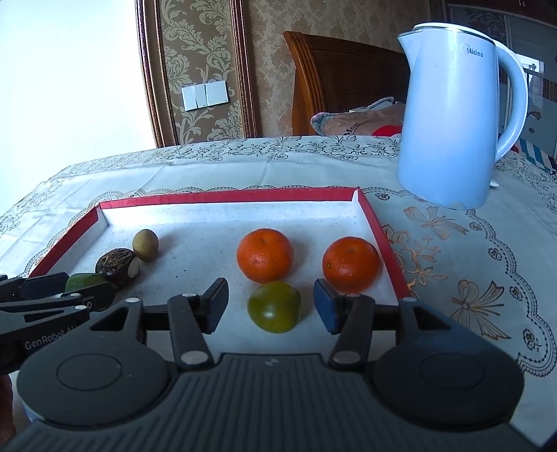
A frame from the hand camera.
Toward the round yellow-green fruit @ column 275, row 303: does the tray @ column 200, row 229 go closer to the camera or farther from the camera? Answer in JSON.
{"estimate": "closer"}
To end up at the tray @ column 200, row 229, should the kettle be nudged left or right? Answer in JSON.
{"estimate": "left"}
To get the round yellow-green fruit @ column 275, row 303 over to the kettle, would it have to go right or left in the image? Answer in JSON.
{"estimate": "right"}
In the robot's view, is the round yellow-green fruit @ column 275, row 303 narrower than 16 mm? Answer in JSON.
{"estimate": false}
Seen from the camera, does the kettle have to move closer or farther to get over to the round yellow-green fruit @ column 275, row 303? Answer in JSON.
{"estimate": "closer"}
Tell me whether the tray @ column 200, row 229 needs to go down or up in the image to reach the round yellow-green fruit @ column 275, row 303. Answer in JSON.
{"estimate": "down"}
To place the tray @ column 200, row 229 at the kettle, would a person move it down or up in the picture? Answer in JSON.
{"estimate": "up"}
